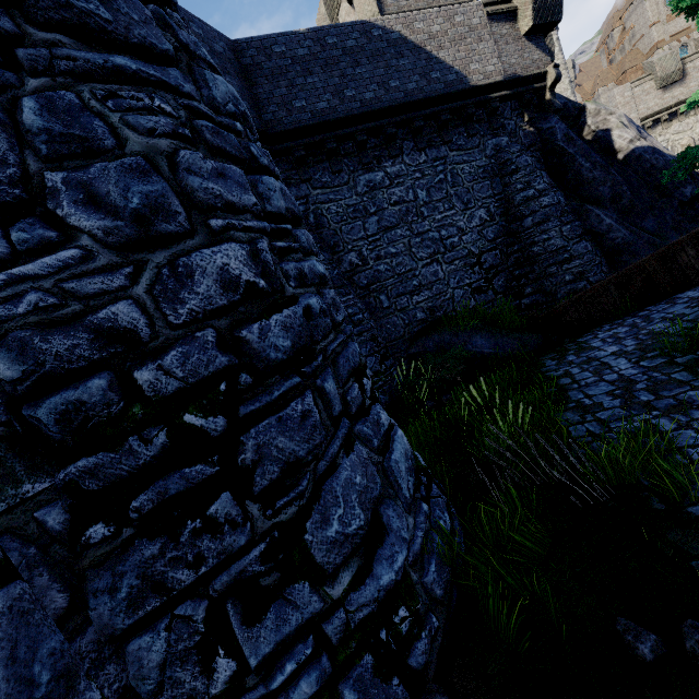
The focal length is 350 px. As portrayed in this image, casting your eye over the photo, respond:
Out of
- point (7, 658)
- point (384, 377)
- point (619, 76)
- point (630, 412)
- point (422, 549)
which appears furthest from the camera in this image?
point (619, 76)

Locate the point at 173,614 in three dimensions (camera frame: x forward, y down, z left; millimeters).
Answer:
(2004, 1519, 1011)

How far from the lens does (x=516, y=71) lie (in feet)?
38.5

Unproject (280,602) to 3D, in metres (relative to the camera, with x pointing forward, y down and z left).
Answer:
(2.27, 1.64, 0.45)

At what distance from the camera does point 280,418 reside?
2.46 m

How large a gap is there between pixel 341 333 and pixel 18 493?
9.34ft

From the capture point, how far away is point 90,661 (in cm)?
174

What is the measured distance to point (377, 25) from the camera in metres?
10.4

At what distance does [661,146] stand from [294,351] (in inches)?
660

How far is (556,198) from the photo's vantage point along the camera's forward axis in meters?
11.5

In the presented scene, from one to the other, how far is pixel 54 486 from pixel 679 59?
37.1 metres

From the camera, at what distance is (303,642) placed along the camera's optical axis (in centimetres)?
226

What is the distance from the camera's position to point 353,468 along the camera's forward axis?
2.94 meters

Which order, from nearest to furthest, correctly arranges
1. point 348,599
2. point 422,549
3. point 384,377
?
point 348,599
point 422,549
point 384,377

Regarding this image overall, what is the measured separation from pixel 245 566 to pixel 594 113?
17.8 m

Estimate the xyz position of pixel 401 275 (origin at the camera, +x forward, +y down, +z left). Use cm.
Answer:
(1116, -235, -166)

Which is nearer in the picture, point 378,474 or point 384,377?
point 378,474

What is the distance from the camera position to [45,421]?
1813mm

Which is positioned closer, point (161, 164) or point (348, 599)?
point (161, 164)

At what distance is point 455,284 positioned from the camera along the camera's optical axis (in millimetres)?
11680

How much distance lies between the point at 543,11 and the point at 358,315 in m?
11.9

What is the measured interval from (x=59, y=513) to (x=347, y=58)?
1257 centimetres
